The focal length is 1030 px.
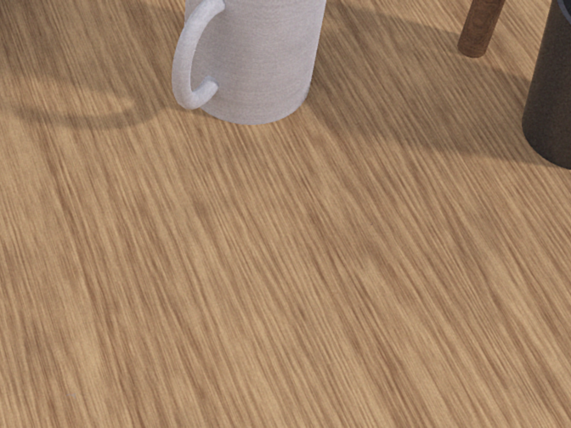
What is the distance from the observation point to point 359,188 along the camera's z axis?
0.595 m

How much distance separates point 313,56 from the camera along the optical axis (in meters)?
0.600

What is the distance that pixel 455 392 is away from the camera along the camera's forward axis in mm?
526

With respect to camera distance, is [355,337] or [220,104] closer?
[355,337]

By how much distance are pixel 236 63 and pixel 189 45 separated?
0.047 metres

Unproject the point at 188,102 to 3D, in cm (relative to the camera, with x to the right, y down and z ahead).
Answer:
(-5.4, -6.2, 56.6)

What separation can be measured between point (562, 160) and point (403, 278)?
0.431 feet

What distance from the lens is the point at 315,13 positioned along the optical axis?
56.3 centimetres

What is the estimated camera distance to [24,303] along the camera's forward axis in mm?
527

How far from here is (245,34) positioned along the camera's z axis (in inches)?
21.81

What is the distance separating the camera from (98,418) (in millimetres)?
495

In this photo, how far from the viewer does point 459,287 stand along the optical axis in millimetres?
563

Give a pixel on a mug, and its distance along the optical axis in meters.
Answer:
(246,58), 0.568 meters

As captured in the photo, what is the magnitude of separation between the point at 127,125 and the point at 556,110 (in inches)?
9.73

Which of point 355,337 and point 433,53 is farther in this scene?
point 433,53

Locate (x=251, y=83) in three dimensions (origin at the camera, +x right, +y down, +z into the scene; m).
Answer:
(-0.019, -0.074, 0.585)

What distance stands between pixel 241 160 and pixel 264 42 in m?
0.075
